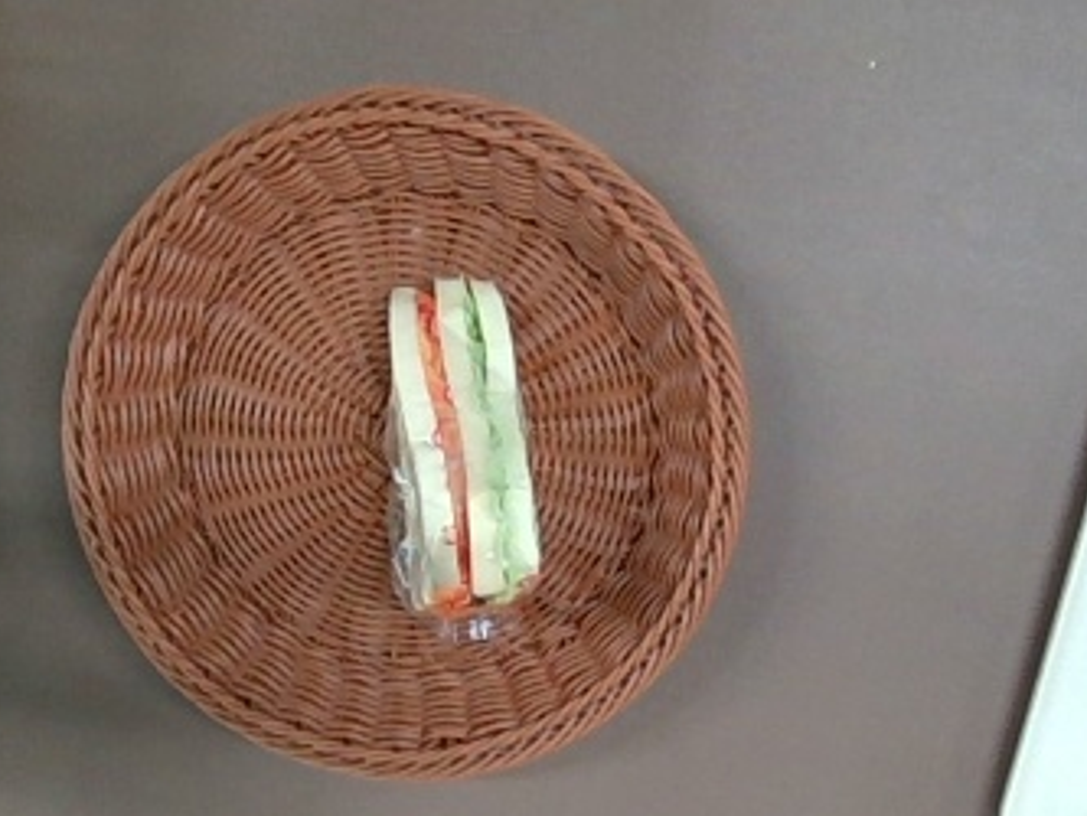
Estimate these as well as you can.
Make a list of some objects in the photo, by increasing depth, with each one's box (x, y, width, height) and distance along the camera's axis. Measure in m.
- wrapped sandwich: [388, 277, 154, 359], 0.511 m
- brown wicker basket: [65, 88, 683, 692], 0.578 m

